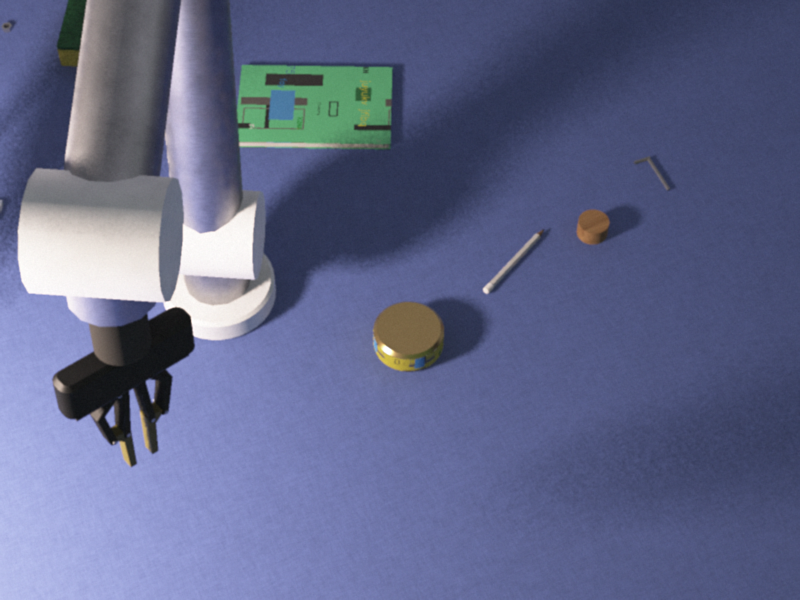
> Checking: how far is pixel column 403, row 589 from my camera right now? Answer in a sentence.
The z-distance from the camera to pixel column 403, row 589 is 1.73 m.
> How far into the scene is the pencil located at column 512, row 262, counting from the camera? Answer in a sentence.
Along the camera's viewing axis, the pencil located at column 512, row 262 is 1.98 m out.
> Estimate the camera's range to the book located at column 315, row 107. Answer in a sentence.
In camera coordinates, the book located at column 315, row 107 has a depth of 2.14 m.
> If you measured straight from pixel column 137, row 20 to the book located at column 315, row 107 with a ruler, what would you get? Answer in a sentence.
The distance separating pixel column 137, row 20 and the book located at column 315, row 107 is roughly 0.81 m.
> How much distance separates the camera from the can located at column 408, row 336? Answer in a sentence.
The depth at the can located at column 408, row 336 is 1.88 m.
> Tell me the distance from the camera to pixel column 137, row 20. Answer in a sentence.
In camera coordinates, pixel column 137, row 20 has a depth of 1.33 m.
